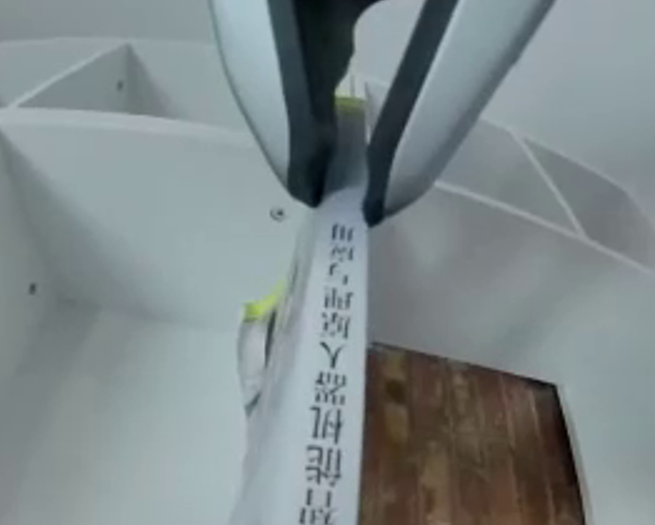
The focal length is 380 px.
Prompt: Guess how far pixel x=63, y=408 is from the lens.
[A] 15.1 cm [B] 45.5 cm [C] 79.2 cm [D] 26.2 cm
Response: D

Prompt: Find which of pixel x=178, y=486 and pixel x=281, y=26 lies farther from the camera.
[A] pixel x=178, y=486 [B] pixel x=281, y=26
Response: A

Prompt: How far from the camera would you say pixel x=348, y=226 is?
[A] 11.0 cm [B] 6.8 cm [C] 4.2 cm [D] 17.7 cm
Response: A

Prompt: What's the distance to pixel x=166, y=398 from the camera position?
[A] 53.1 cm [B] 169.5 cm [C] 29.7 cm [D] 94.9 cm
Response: C

